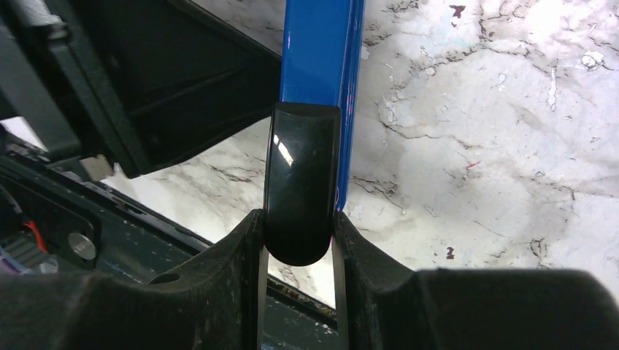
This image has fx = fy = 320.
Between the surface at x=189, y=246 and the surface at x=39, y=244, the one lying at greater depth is the surface at x=39, y=244.
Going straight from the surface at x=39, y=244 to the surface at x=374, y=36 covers 37 cm.
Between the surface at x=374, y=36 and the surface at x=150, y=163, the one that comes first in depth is the surface at x=150, y=163.
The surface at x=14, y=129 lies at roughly 26 cm from the camera.
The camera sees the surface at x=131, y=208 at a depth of 27 cm.
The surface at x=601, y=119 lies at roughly 15 cm from the camera.
